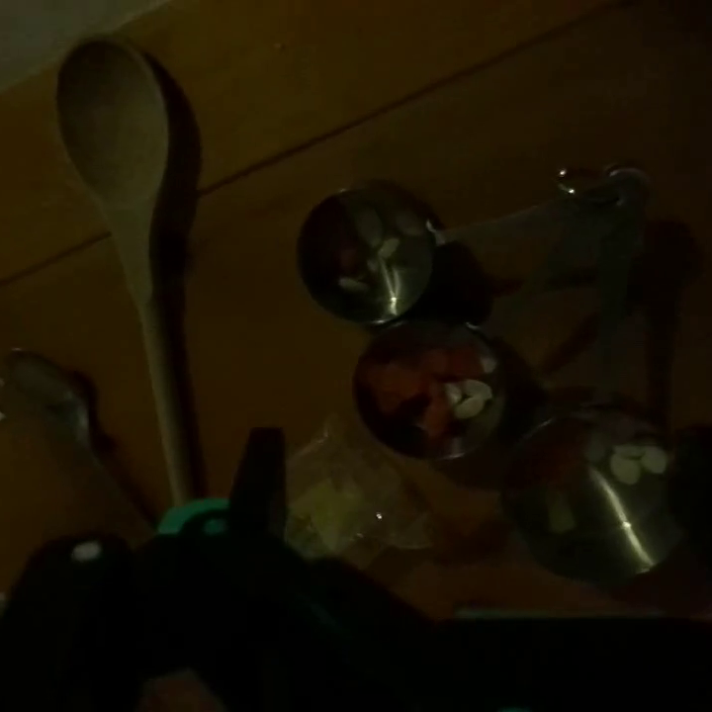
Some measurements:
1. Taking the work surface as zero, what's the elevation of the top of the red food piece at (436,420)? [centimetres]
Its top is 2 cm up.
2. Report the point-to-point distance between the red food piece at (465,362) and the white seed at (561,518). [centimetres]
Just about 10 cm.
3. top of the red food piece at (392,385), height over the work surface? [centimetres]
Its top is 3 cm up.
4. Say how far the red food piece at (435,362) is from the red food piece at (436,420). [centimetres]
Just about 3 cm.
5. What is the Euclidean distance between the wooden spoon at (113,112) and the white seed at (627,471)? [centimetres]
roughly 30 cm
